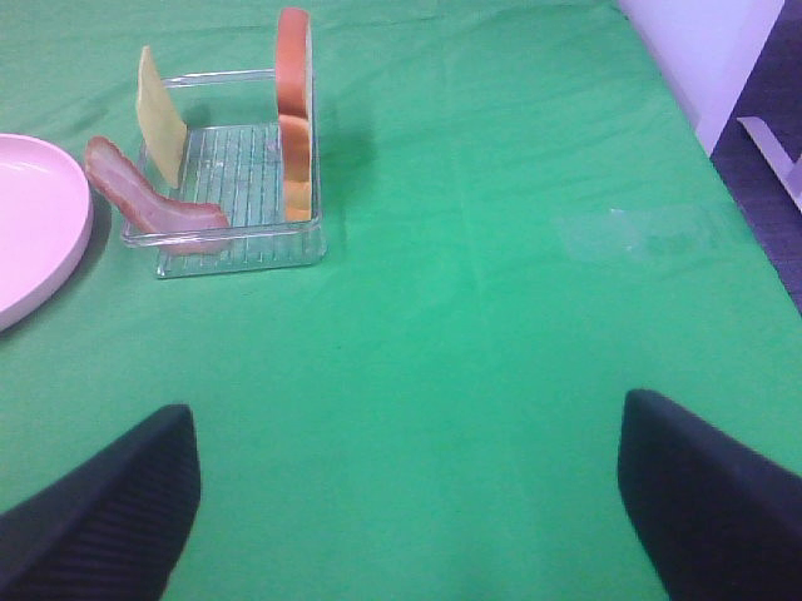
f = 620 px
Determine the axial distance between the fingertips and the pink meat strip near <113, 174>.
About 31.5 centimetres

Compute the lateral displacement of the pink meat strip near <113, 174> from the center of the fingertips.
18.3 centimetres left

